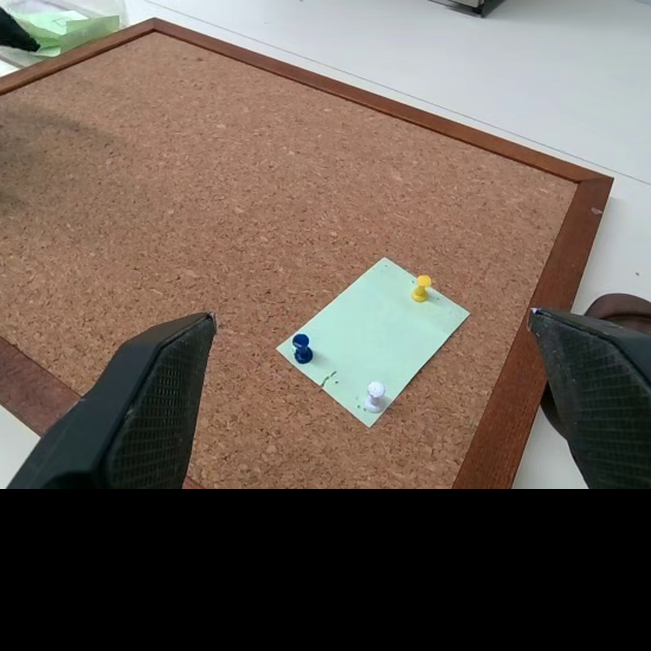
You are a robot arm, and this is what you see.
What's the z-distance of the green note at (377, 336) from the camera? 20.2cm
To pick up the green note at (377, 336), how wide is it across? 4.9cm
